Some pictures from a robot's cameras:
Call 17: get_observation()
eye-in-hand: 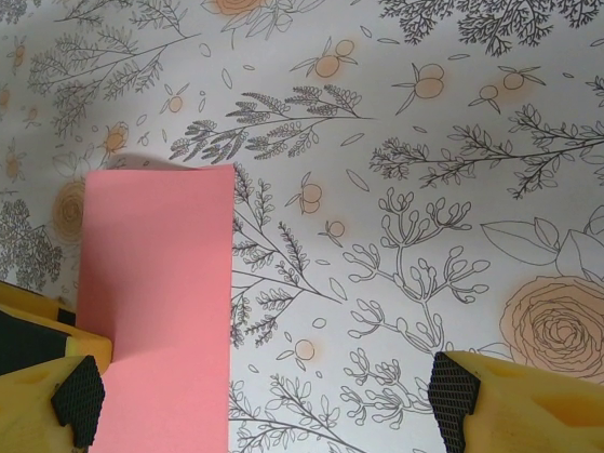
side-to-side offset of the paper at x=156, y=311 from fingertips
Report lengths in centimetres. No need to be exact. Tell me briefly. It's 6 cm left.
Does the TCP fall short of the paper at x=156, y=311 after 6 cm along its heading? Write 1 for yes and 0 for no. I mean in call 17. 1
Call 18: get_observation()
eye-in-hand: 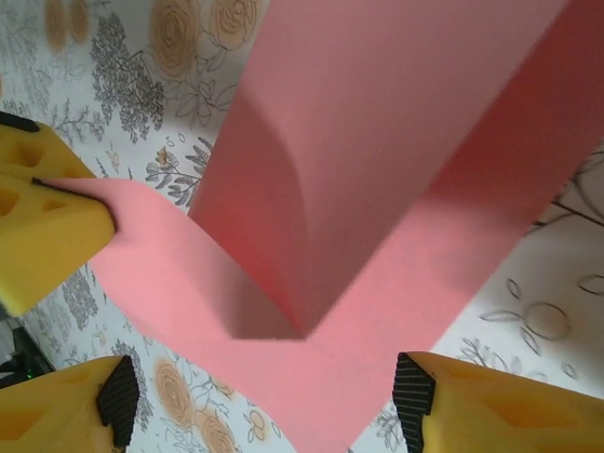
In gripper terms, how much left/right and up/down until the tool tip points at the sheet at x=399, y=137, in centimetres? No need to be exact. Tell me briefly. Move 4 cm right and 4 cm up.
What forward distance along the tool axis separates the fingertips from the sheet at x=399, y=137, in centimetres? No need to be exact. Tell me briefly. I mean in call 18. 4 cm from the fingertips.
